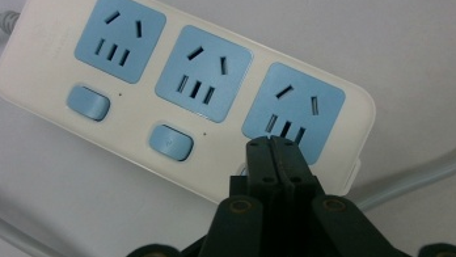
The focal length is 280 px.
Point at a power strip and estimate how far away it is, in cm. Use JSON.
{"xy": [165, 95], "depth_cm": 12.2}
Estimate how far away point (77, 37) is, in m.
0.126
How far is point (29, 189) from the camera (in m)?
0.156
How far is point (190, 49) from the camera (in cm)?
12.2
